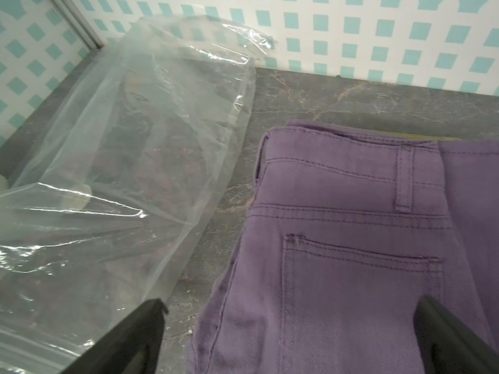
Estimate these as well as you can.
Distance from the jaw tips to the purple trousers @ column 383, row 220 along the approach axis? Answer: Close to 11.9 cm.
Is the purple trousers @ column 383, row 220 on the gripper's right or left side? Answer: Right, judging by the image.
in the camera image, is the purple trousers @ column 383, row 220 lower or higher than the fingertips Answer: The purple trousers @ column 383, row 220 is higher in the camera image.
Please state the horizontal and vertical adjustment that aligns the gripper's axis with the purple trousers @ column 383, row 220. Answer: Move the gripper 7.9 cm right and 4.4 cm down.
